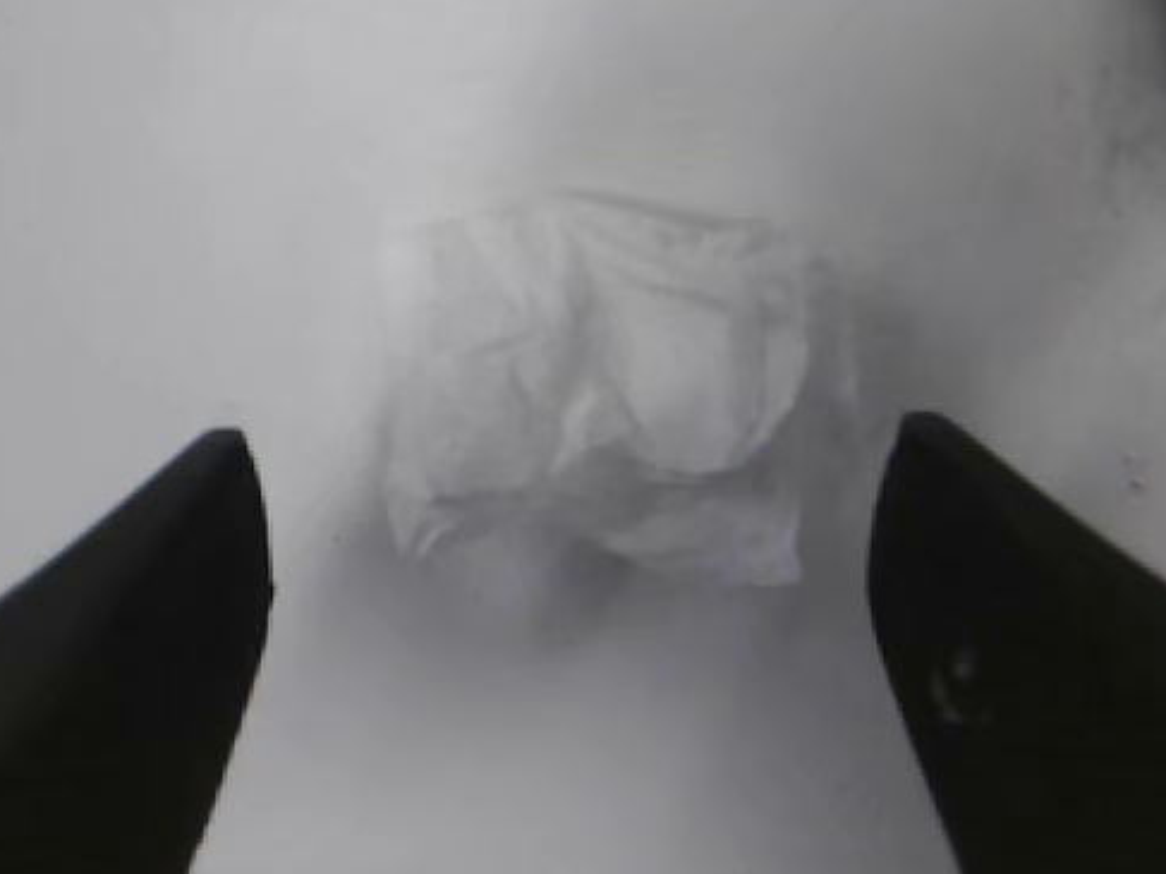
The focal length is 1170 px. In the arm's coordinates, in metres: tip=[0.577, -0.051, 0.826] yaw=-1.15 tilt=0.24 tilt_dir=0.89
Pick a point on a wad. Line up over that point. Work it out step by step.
Wad: pixel (602, 379)
Spot straight below the gripper: (595, 420)
Gap right in the image ≈ 0.000 m
Gap up in the image ≈ 0.005 m
Image right, in the arm's axes = (cos(yaw), sin(yaw)) = (cos(-1.15), sin(-1.15)) = (0.408, -0.913)
Image up, in the arm's axes = (-sin(yaw), cos(yaw)) = (0.913, 0.408)
Move = gap right × image right + gap up × image up = 0.000 × (0.408, -0.913) + 0.005 × (0.913, 0.408) = (0.005, 0.002) m
Target = tip + move = (0.577, -0.051) + (0.005, 0.002) = (0.582, -0.049) m
Distance to move = √(0.005² + 0.002²) = 0.005 m
Lined up already (within 0.02 m)? 0.005 < 0.02, so yes
